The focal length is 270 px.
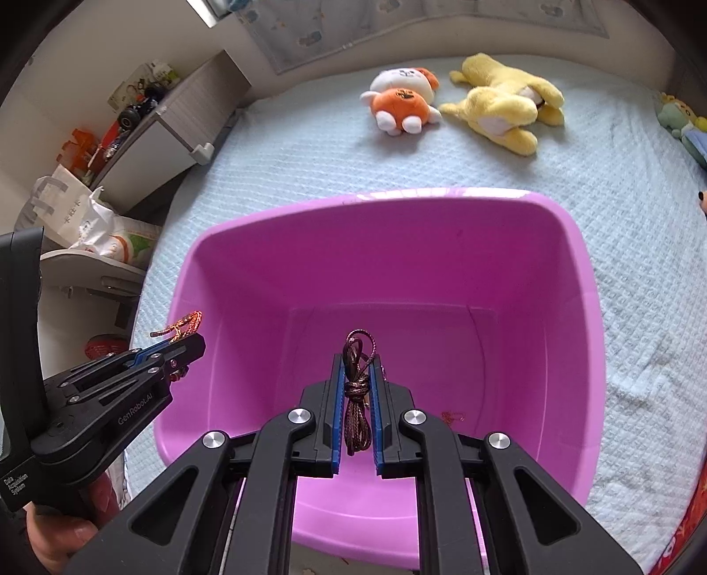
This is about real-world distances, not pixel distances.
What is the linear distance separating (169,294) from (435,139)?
2.133 ft

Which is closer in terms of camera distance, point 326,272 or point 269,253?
point 269,253

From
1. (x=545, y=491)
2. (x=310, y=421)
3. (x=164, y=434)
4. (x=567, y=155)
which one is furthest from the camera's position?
(x=567, y=155)

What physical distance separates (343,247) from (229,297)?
15.2cm

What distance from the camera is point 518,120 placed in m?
0.306

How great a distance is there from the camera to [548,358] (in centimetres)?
17.1

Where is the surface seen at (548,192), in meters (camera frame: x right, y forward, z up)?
(0.309, 0.329, 0.176)

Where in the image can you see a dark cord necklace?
(358, 389)

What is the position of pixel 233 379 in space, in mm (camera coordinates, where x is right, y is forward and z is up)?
(-146, 296, -93)

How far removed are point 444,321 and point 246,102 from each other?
1021mm

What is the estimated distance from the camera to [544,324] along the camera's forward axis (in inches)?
7.19

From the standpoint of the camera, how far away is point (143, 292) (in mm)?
564

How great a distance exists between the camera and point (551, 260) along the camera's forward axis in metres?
0.163

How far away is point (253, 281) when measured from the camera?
0.316m

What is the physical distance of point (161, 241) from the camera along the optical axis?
608 millimetres

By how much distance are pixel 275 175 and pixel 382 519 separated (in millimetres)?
608

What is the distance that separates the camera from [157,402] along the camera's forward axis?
9.9cm

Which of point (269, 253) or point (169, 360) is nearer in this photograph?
point (169, 360)
